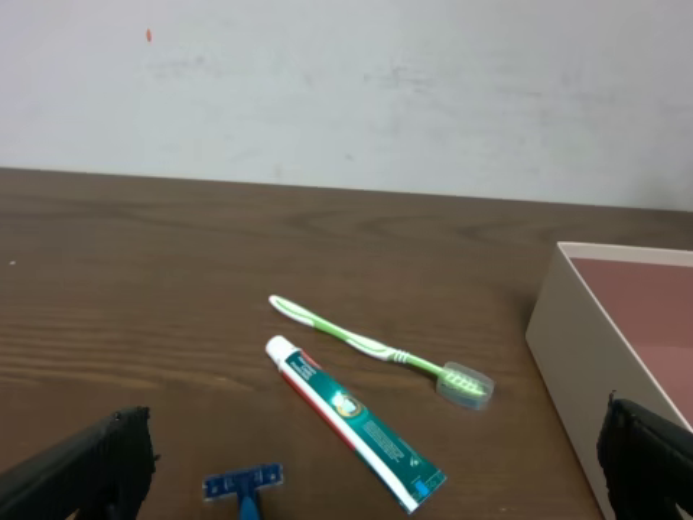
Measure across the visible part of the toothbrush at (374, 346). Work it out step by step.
Physical size ≈ 18.9 cm
Edges: (268, 299), (489, 397)
Size in the image = √((489 - 268)² + (397 - 299)²) = 242 px
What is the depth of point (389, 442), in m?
0.28
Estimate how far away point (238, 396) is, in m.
0.31
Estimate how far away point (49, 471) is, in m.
0.07
